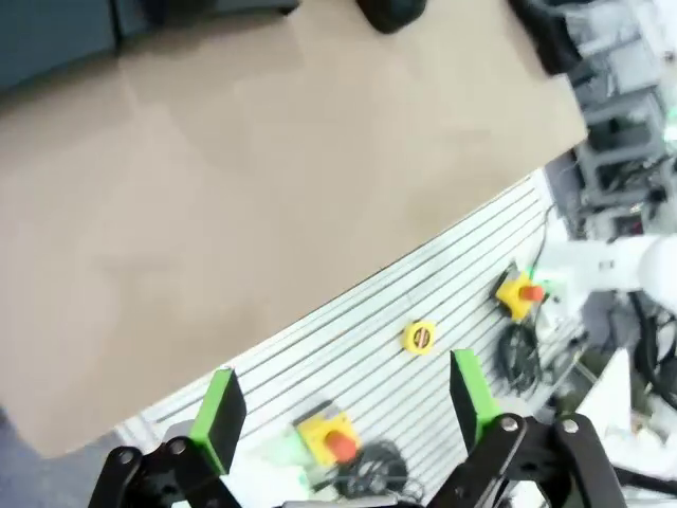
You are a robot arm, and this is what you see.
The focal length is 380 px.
farther from camera: the spot at (x=278, y=492) than the spot at (x=275, y=420)?
no
farther from camera: the spot at (x=619, y=231) than the table located at (x=266, y=212)?
yes
farther from camera: the spot at (x=422, y=288) than the spot at (x=285, y=155)?
yes
farther from camera: the spot at (x=312, y=330) than the spot at (x=42, y=164)?
yes
Distance from the table located at (x=266, y=212) to the spot at (x=422, y=288) in centimetres?
37.8
Determine the distance from the spot at (x=619, y=231) to the spot at (x=275, y=420). Give it in centimetres.
279.6
